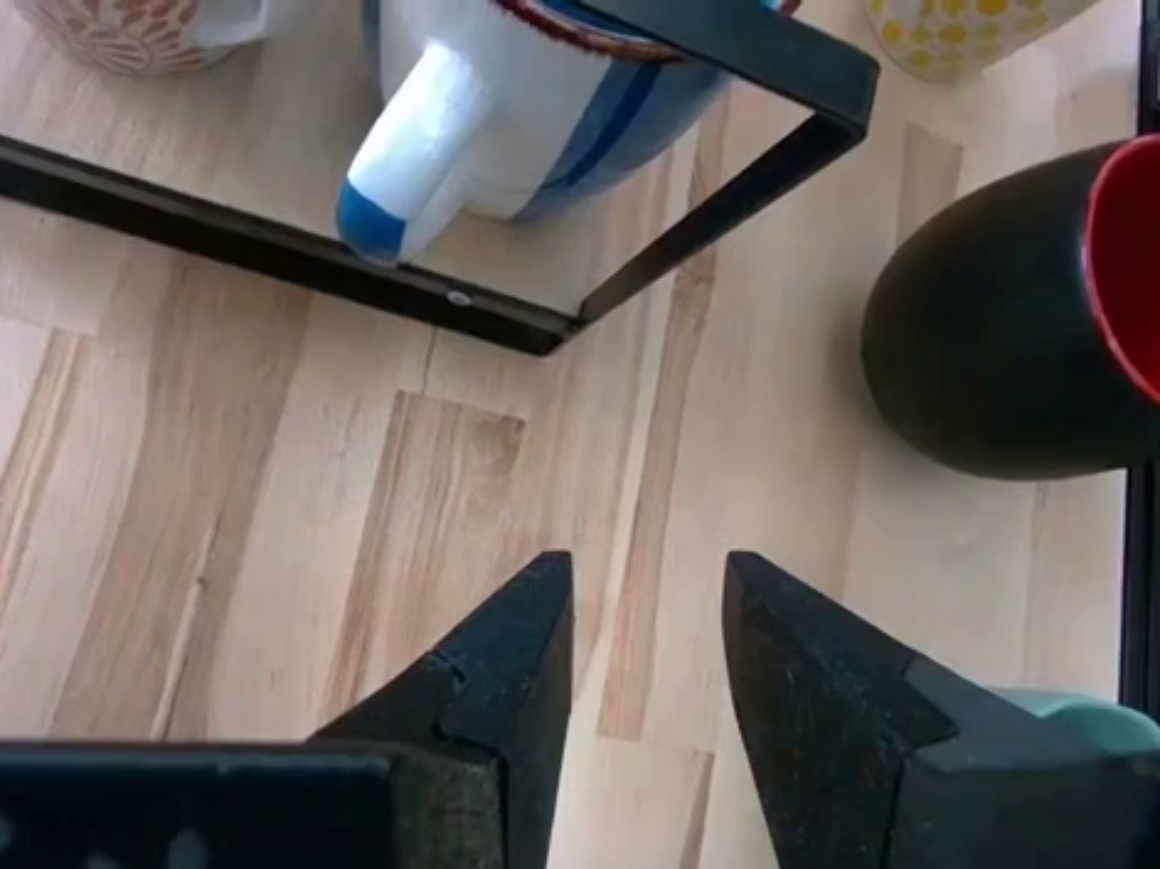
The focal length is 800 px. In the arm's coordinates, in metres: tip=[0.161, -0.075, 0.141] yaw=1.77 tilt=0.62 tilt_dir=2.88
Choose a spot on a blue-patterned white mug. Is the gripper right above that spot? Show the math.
Blue-patterned white mug: at (540, 99)
Spot straight below the gripper: (475, 602)
Offset right in the image ≈ -0.013 m, after correcting for the viewing angle (in raw pixels, the point is right of the landing spot)
Offset up in the image ≈ 0.086 m
Image right, in the arm's axes = (cos(yaw), sin(yaw)) = (cos(1.77), sin(1.77)) = (-0.198, 0.980)
Image up, in the arm's axes = (-sin(yaw), cos(yaw)) = (-0.980, -0.198)
Move = offset right × image right + offset up × image up = -0.013 × (-0.198, 0.980) + 0.086 × (-0.980, -0.198) = (-0.082, -0.030) m
New position = tip + move = (0.161, -0.075) + (-0.082, -0.030) = (0.079, -0.105) m
Length of the move = √((-0.082)² + (-0.030)²) = 0.087 m
Lined up (within 0.02 m)? 0.087 ≥ 0.02, so no
